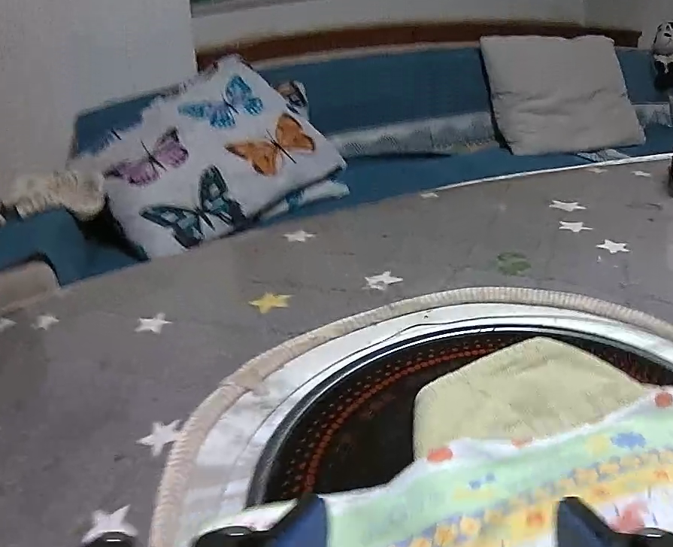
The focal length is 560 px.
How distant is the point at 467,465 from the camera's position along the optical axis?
0.635 ft

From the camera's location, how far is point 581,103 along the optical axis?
183.4 centimetres

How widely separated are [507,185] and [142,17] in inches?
61.76

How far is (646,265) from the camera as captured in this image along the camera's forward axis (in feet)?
1.172

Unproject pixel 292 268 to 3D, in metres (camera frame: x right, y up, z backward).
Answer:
(-0.033, 0.004, -0.412)

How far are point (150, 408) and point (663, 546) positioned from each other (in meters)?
0.261

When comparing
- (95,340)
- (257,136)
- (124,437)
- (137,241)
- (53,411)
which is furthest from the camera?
(257,136)

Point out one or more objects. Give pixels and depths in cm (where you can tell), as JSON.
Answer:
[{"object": "folded yellow-green towel", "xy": [536, 384], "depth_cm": 24.8}, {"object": "round recessed ring", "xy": [363, 369]}, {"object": "patterned cloth", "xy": [514, 511], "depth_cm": 17.3}, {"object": "grey star-patterned table", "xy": [62, 384], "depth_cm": 31.8}]

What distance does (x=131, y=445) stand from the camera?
0.853ft

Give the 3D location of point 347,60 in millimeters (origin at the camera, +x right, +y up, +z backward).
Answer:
(11, 701, -1753)

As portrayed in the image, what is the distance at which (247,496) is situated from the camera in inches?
8.86

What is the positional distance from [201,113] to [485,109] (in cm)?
102.1

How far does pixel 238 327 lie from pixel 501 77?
1.783 meters

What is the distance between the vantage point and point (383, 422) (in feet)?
0.841

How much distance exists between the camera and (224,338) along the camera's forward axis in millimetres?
336

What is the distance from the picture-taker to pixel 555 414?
22.8 centimetres

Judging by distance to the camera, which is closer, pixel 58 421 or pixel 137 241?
pixel 58 421

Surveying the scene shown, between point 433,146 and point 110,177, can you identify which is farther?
point 433,146
